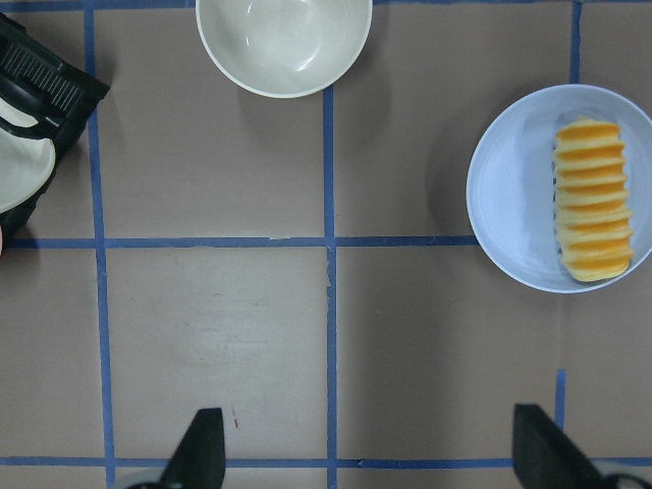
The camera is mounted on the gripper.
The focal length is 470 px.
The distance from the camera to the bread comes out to 432 mm.
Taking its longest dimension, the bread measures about 151 mm.
